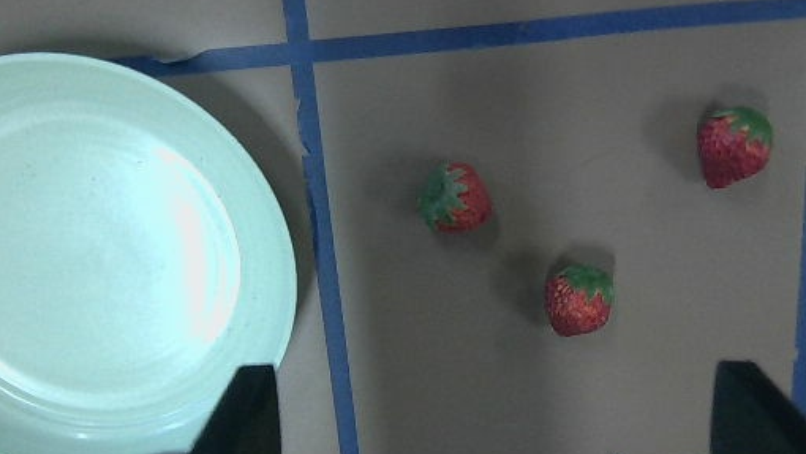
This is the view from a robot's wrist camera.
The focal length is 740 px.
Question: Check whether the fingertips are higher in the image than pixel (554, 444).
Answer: Yes.

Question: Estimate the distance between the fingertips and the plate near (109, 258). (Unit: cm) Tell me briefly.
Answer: About 24.4 cm.

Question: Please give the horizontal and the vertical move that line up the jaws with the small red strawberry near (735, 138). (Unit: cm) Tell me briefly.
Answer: Translate 11.3 cm right and 3.4 cm up.

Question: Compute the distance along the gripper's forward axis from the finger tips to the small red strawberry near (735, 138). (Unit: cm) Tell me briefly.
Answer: Still 17.5 cm.

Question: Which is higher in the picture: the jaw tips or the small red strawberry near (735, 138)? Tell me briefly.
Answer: The small red strawberry near (735, 138) is higher in the picture.

